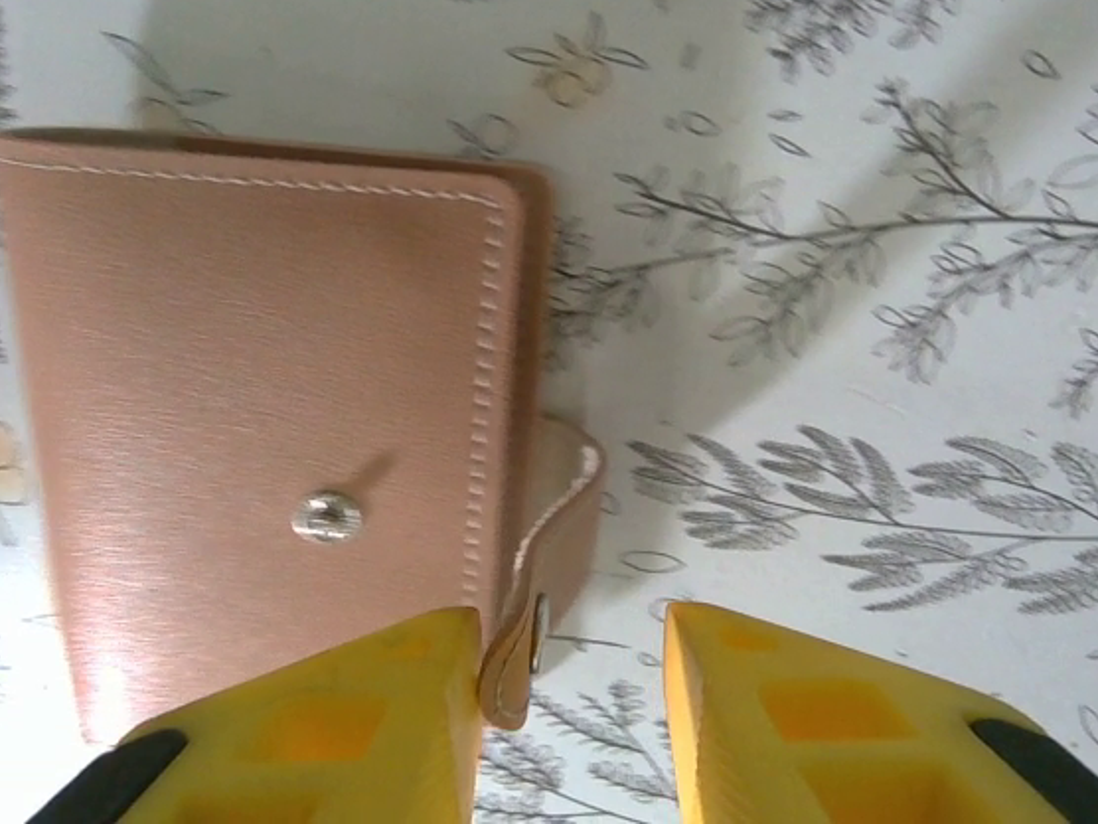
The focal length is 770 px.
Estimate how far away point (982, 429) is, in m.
0.131
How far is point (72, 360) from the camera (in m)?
0.107
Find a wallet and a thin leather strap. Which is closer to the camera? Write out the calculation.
Wallet: pixel (299, 453), depth ≈ 11.2 cm
Thin leather strap: pixel (567, 479), depth ≈ 13.3 cm
Depths: 11.2 < 13.3
Closer to the camera: wallet
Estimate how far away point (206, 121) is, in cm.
11.7
